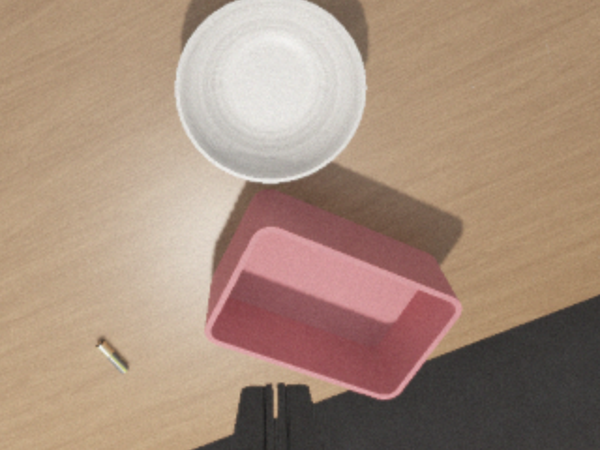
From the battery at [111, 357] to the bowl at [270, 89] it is 33.0 cm.
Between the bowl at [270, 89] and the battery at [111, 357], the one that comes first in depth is the bowl.
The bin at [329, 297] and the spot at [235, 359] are 12.9 cm apart.
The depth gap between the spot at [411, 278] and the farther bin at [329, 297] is 8.3 cm.
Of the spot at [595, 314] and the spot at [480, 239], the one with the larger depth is the spot at [595, 314].
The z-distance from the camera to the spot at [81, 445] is 62.1 cm.
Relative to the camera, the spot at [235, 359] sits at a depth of 57.2 cm.
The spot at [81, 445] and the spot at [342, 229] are 42.3 cm apart.
